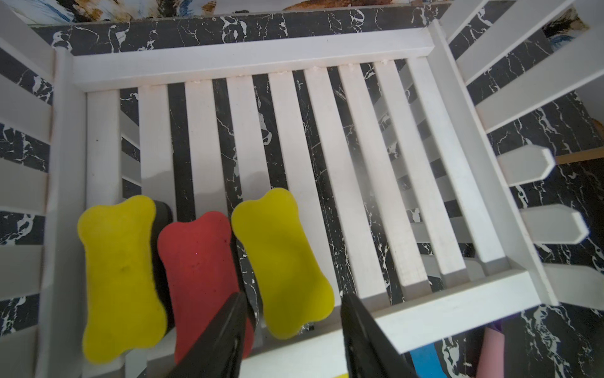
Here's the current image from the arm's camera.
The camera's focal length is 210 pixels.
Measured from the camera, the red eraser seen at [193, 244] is 11.1 cm away.
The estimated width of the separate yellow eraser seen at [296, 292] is 3.2 cm.
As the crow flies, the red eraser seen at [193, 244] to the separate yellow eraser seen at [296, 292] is 5.9 cm.
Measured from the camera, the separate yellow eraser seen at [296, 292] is 11.0 cm away.
